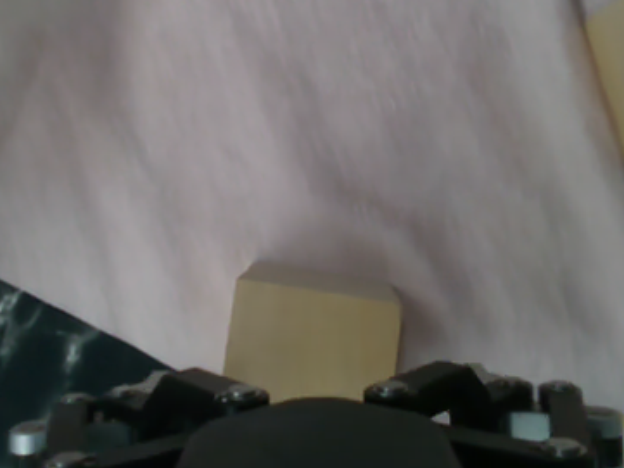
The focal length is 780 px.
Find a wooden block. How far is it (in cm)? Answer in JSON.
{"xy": [315, 327], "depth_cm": 26.8}
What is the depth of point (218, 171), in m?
0.33
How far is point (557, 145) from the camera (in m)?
0.33
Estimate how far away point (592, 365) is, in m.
0.32
